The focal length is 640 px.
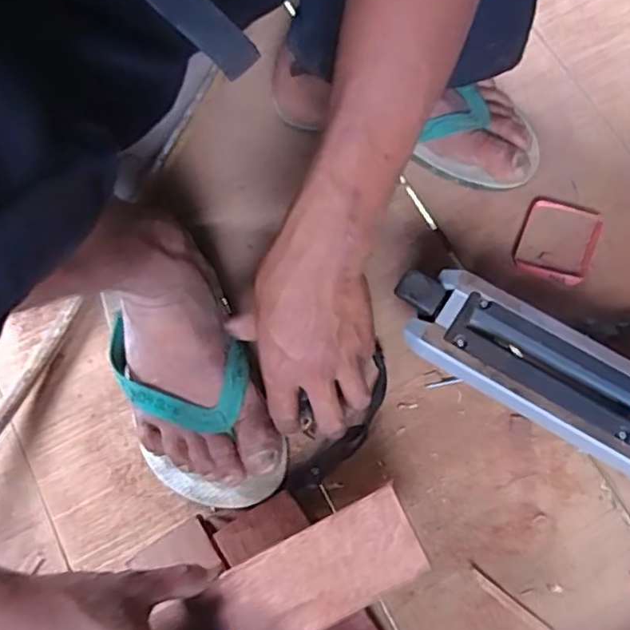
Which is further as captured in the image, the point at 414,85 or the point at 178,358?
the point at 178,358

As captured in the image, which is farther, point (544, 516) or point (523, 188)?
point (523, 188)

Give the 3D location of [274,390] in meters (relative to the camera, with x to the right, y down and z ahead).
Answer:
(-0.024, 0.053, 0.454)

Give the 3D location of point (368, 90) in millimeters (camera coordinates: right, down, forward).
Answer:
(35, -129, 381)

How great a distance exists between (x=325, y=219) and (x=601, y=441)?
23.7 centimetres

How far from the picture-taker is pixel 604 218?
54.2cm

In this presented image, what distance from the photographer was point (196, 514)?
511mm

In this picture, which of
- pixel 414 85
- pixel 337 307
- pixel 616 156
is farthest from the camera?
pixel 616 156

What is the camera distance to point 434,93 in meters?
0.396

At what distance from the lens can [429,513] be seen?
48.5 centimetres

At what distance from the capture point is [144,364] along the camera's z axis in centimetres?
51.9

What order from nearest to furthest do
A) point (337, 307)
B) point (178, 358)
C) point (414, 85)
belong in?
point (414, 85), point (337, 307), point (178, 358)

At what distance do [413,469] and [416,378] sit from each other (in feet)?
0.249

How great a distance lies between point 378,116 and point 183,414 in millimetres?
262

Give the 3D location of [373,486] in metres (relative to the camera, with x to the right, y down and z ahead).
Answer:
(0.049, 0.137, 0.498)

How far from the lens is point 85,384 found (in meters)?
0.573

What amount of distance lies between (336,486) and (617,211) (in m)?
0.345

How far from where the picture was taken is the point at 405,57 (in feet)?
1.225

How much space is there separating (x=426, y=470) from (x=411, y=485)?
0.054 ft

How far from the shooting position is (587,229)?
54.4 cm

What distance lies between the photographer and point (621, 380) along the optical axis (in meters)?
0.424

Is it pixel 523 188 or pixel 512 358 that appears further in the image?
pixel 523 188

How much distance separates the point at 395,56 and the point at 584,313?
265 mm
